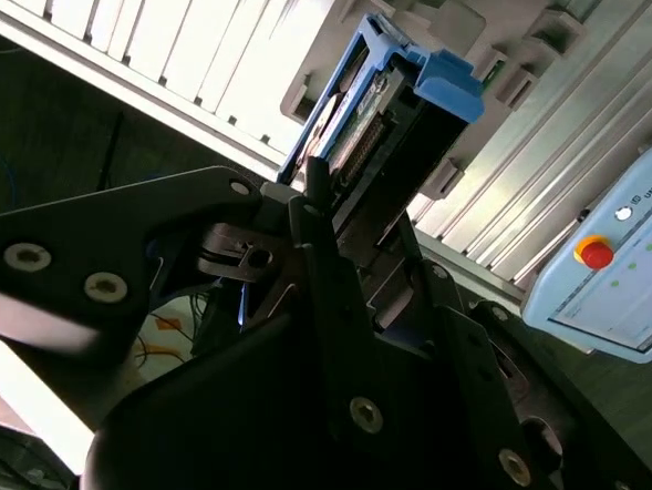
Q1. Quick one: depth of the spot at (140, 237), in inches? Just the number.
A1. 3.3

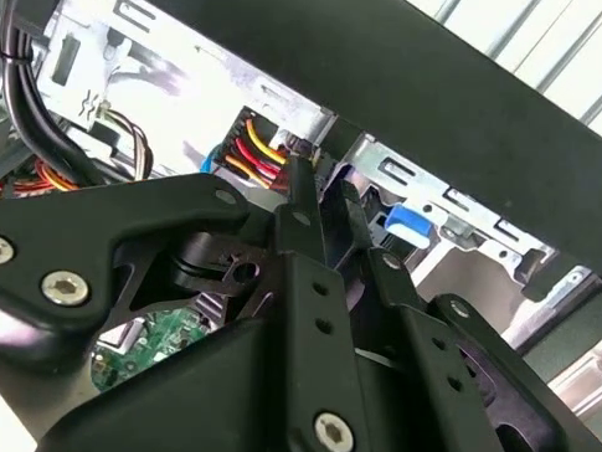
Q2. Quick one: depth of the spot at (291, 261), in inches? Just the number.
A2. 3.9

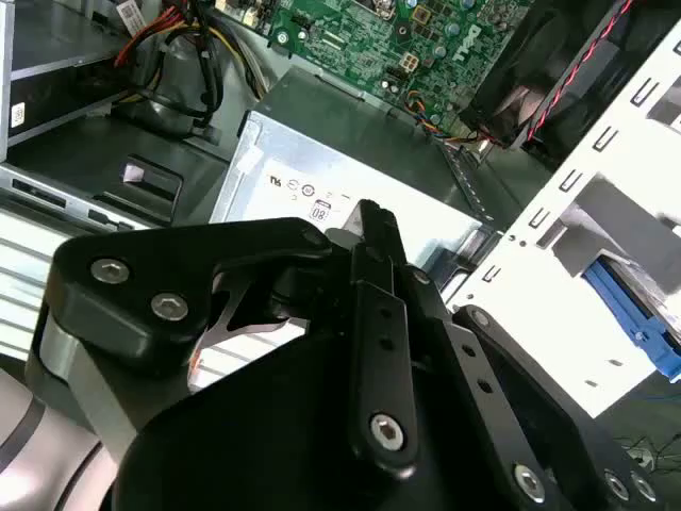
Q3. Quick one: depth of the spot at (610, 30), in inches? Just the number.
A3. 6.8

